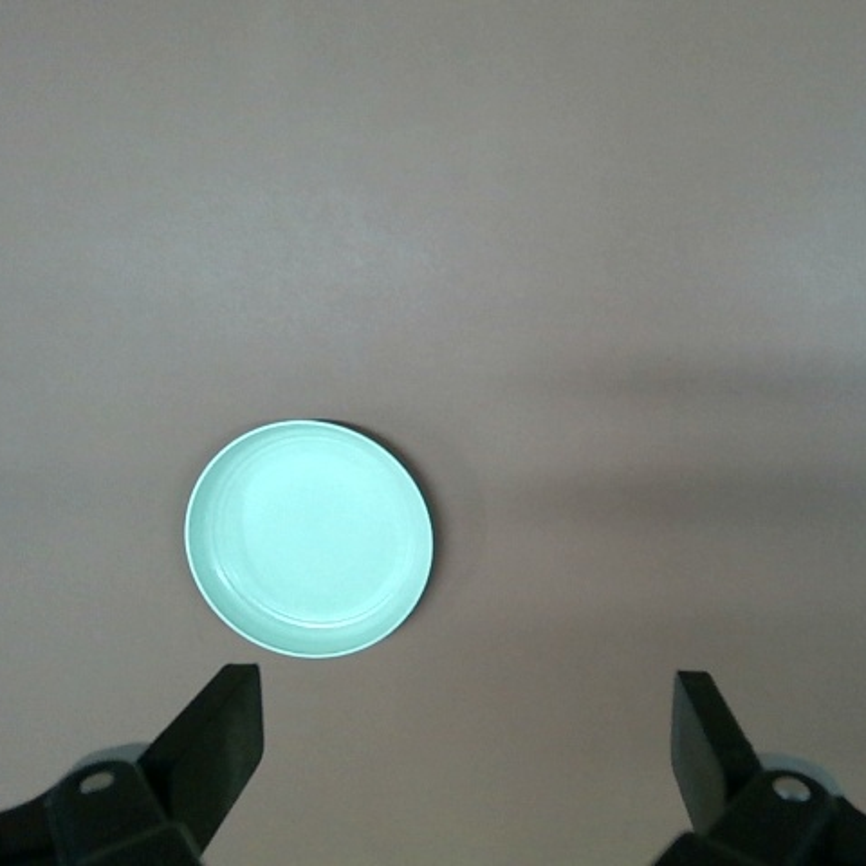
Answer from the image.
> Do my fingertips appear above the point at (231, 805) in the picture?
Yes
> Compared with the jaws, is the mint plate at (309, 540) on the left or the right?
Left
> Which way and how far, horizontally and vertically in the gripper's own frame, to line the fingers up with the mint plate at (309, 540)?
Left by 16 centimetres, down by 6 centimetres
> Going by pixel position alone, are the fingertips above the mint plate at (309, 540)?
No
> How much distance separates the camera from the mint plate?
58 centimetres
